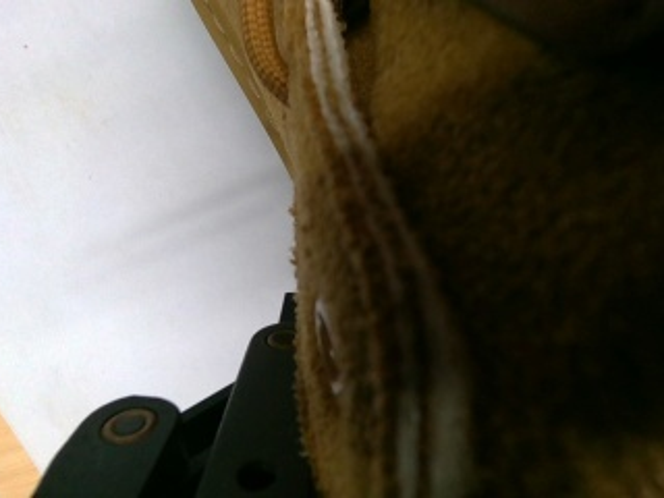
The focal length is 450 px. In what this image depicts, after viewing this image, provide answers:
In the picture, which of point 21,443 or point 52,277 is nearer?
point 52,277

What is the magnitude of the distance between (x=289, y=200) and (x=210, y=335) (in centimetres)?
6.5

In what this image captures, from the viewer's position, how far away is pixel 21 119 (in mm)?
164

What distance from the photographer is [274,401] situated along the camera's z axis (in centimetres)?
7.0

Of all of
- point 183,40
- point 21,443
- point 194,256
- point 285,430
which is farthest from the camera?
point 21,443

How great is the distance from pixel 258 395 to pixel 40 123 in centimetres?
14.9

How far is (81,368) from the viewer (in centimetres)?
19.0

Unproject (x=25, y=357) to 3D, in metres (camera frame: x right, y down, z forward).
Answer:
(-0.128, 0.045, 0.189)

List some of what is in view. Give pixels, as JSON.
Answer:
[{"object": "collar", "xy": [368, 312]}]

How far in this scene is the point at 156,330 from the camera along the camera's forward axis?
0.185m

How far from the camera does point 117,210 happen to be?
173 mm

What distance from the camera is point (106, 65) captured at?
0.159m

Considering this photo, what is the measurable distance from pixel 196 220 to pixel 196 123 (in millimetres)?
36

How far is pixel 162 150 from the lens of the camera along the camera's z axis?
0.167 meters

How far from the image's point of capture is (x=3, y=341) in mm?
187

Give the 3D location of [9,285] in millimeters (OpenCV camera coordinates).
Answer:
(-128, 14, 180)

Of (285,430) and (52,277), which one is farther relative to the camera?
(52,277)
